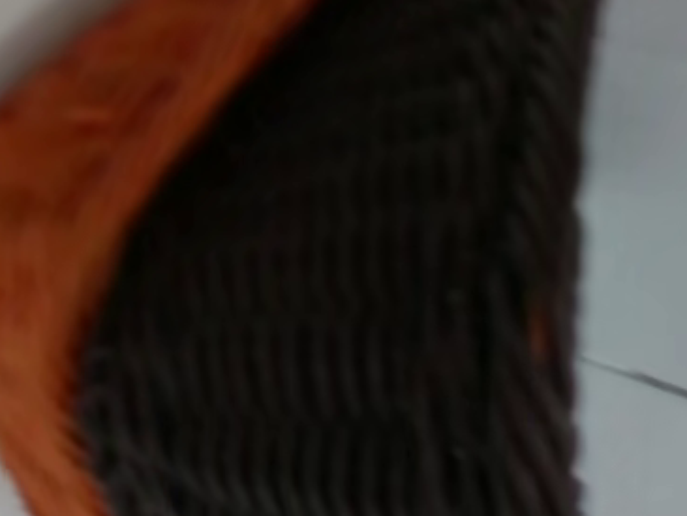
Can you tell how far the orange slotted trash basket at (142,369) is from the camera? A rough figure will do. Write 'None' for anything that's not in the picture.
None
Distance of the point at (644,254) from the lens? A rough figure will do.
About 82 cm
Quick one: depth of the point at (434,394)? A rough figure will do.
About 20 cm
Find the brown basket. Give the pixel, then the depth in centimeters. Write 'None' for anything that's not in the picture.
(363,374), 21 cm
